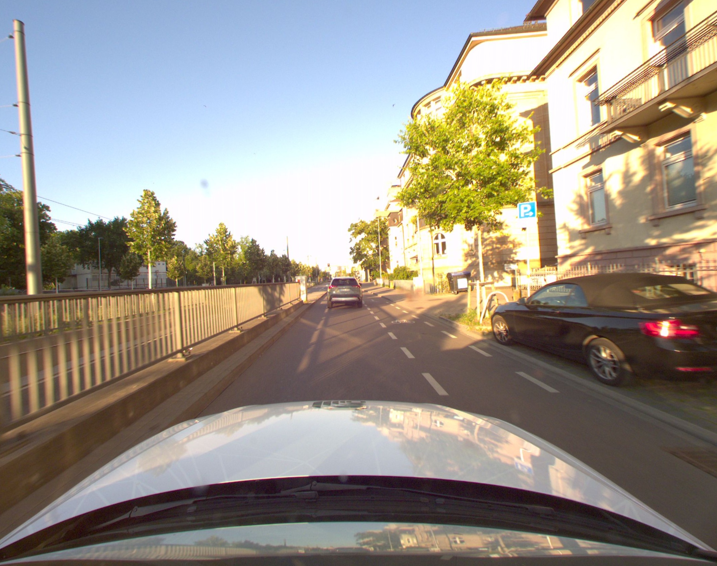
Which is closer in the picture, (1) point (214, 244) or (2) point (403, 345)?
(2) point (403, 345)

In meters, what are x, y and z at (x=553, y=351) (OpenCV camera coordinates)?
(3.23, 1.13, 5.80)

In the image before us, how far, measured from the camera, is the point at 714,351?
392cm

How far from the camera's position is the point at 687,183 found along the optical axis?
962cm

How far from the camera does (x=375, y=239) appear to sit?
6115cm

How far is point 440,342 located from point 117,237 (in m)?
77.1

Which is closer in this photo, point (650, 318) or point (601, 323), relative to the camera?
point (650, 318)

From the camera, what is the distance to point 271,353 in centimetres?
681

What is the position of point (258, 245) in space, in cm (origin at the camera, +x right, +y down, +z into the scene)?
(-1129, -414, 3564)

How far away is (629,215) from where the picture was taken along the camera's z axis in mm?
11188

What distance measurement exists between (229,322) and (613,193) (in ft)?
42.4

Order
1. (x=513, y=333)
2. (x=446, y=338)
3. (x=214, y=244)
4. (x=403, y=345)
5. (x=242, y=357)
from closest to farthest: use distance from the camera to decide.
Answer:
(x=242, y=357) → (x=513, y=333) → (x=403, y=345) → (x=446, y=338) → (x=214, y=244)

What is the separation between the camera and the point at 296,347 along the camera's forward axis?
24.6 ft

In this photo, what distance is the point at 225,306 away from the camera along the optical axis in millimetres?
6364

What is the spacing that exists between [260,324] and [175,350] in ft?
13.1

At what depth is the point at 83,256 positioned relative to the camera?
55.7m

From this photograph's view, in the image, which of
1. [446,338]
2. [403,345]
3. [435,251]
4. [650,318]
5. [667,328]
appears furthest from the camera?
[435,251]

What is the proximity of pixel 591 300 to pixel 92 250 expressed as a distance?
73.9m

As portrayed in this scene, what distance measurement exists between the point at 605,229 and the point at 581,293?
9.02 metres

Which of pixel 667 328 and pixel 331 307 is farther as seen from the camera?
pixel 331 307

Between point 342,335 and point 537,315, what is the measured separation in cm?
481

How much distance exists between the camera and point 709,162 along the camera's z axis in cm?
880

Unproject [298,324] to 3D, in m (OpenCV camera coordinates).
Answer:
(-2.14, 1.44, 11.28)
